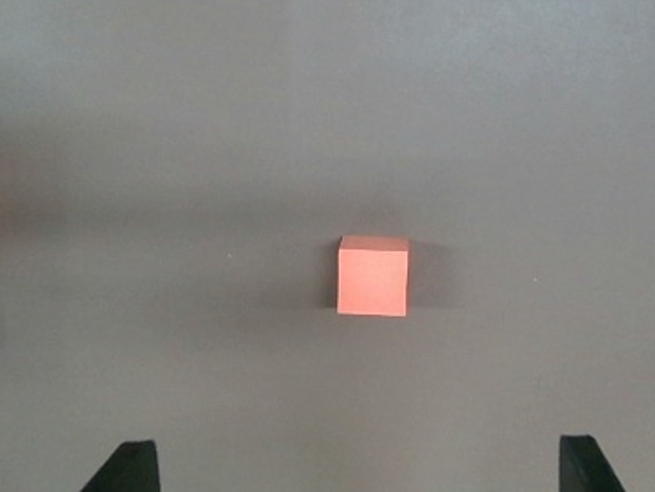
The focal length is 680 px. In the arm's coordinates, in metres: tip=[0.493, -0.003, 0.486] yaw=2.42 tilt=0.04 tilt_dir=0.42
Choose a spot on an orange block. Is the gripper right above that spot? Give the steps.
Orange block: at (371, 262)
Going straight down, the gripper lands at: (396, 188)
Error right in the image ≈ -0.021 m
Error up in the image ≈ -0.059 m
Image right, in the arm's axes = (cos(yaw), sin(yaw)) = (cos(2.42), sin(2.42)) = (-0.751, 0.661)
Image up, in the arm's axes = (-sin(yaw), cos(yaw)) = (-0.661, -0.751)
Move = error right × image right + error up × image up = -0.021 × (-0.751, 0.661) + (-0.059) × (-0.661, -0.751) = (0.055, 0.030) m
Goal = tip + move = (0.493, -0.003) + (0.055, 0.030) = (0.548, 0.027) m
Length of the move = √(0.055² + 0.030²) = 0.063 m
Lined up (within 0.02 m)? 0.063 ≥ 0.02, so no
